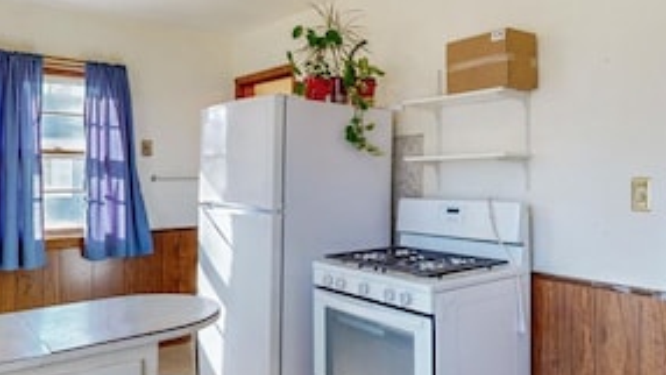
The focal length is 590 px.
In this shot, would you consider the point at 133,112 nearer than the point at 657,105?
No

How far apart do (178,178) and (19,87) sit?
1.25 metres

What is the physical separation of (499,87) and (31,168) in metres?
3.01

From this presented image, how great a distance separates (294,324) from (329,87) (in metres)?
1.25

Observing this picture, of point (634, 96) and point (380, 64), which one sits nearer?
point (634, 96)

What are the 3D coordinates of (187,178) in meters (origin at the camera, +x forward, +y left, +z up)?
(4.71, 1.13, 0.08)

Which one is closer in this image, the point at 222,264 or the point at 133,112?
the point at 222,264

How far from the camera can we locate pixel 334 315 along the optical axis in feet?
8.88

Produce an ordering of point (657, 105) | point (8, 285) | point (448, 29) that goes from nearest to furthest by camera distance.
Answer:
1. point (657, 105)
2. point (448, 29)
3. point (8, 285)

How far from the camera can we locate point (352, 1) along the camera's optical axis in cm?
366

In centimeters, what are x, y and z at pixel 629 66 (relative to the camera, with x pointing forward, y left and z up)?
(226, -119, 49)

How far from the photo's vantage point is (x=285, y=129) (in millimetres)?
2837

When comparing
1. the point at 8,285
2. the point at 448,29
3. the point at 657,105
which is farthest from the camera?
the point at 8,285

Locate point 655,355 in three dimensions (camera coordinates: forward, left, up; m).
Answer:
(2.18, -1.24, -0.64)

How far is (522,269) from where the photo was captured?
257 cm

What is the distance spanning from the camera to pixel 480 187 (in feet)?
9.43

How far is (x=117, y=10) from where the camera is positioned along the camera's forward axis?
4176 mm

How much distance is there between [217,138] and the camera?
3.24 m

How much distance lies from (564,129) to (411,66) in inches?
41.2

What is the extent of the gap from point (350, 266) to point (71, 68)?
2722 mm

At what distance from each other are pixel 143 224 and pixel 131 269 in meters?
0.35

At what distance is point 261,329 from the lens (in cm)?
289

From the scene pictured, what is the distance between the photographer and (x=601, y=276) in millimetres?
2365
